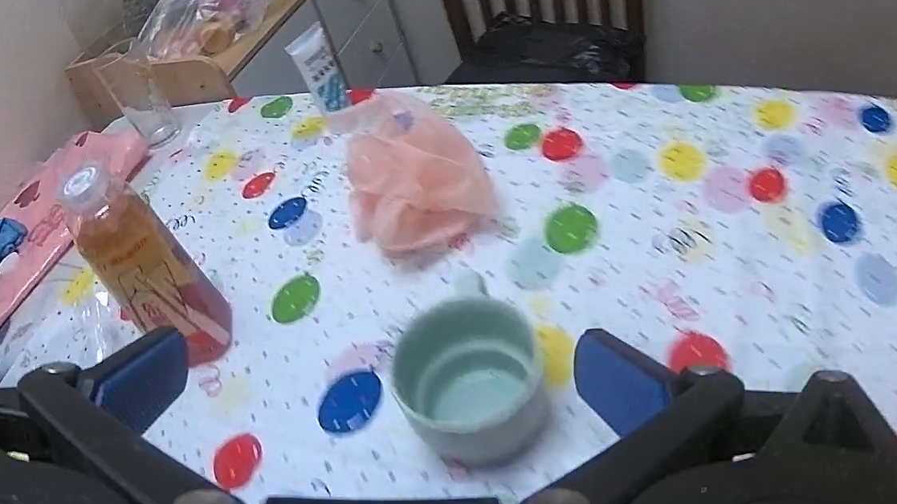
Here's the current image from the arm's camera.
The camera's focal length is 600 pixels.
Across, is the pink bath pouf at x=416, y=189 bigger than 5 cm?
yep
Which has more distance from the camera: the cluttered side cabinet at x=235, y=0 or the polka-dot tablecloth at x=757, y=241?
The more distant is the cluttered side cabinet.
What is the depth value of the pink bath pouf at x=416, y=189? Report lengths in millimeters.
Depth: 431 mm.
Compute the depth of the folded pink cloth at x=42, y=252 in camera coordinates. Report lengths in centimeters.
The folded pink cloth at x=42, y=252 sits about 63.9 cm away.
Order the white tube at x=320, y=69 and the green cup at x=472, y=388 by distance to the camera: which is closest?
The green cup sits closer.
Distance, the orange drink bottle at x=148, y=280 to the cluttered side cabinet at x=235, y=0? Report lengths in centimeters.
Roughly 59.2 cm.
